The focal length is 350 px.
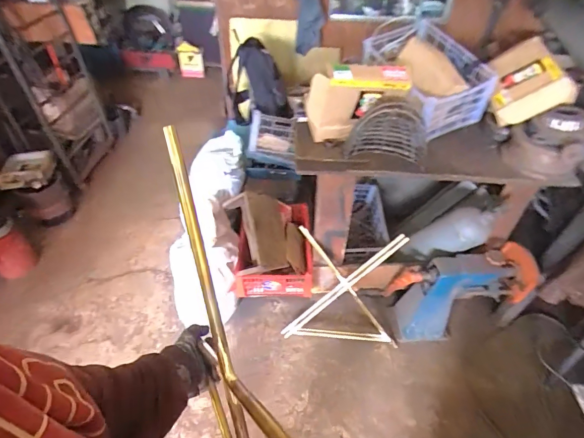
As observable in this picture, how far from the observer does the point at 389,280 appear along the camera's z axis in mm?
1424

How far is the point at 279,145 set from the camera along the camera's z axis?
4.904ft

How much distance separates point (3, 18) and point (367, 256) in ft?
5.846

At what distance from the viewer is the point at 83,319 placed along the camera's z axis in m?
1.396

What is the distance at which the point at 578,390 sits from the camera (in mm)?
507

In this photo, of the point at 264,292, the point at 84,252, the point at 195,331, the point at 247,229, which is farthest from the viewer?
the point at 84,252

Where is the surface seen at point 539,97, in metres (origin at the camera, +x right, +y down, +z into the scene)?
(0.745, -0.366, 1.040)

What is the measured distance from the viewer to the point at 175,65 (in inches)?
92.94

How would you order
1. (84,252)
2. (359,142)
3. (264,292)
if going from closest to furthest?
(359,142) < (264,292) < (84,252)

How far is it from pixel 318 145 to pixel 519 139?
627mm

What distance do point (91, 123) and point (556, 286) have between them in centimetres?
210.4

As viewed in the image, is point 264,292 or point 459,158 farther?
point 264,292

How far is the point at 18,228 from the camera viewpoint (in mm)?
1537

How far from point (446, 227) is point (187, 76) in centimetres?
197.7

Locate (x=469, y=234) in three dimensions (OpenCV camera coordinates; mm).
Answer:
(611, 53, 1186)

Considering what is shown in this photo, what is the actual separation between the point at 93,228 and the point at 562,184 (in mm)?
1914

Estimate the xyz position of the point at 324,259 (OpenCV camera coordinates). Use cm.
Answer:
(12.9, 16.0, 135.4)

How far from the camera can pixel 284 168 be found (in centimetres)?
154.1

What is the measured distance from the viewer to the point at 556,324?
55.21 inches

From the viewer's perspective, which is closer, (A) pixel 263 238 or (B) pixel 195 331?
(B) pixel 195 331

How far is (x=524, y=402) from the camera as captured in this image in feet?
4.130

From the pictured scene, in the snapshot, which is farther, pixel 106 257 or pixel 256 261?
pixel 106 257

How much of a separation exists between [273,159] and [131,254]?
0.821 metres
